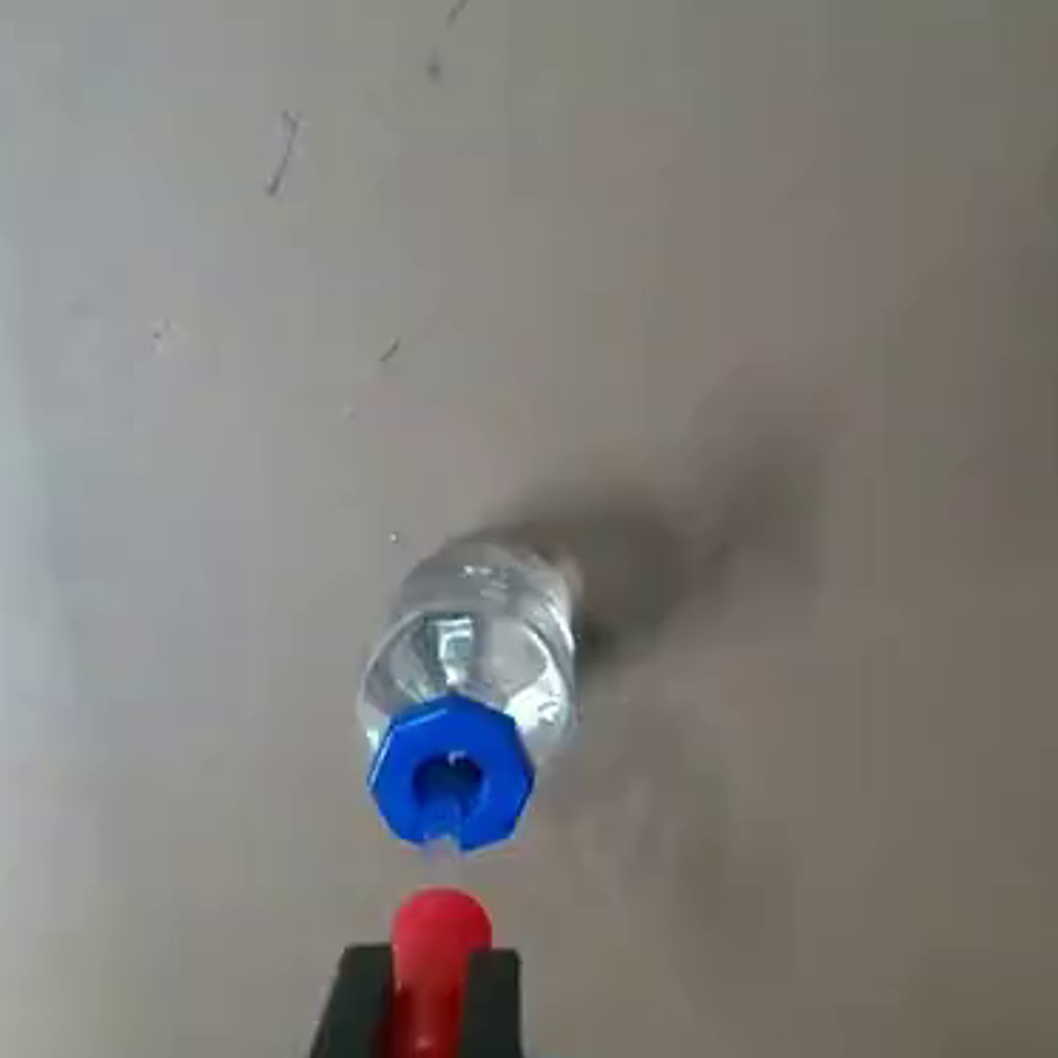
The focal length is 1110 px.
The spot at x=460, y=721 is one hundred two millimetres above the floor.
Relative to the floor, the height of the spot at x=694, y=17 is zero millimetres.
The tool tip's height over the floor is one hundred ninety-two millimetres.
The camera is three hundred twenty millimetres above the floor.
